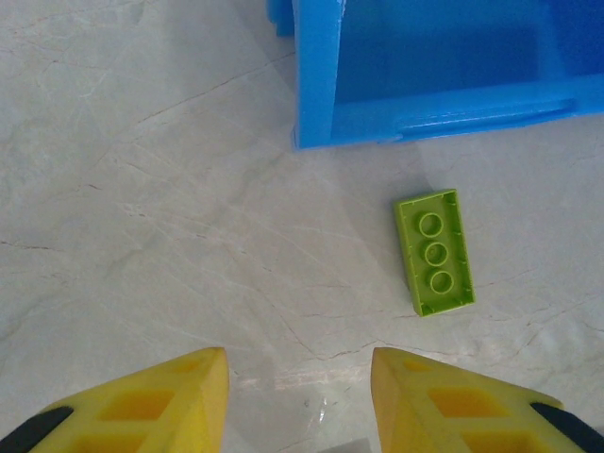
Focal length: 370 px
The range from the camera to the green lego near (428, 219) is 7.7 inches.
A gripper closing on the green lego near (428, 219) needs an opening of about 1.3 inches.
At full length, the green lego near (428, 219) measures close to 2.5 inches.
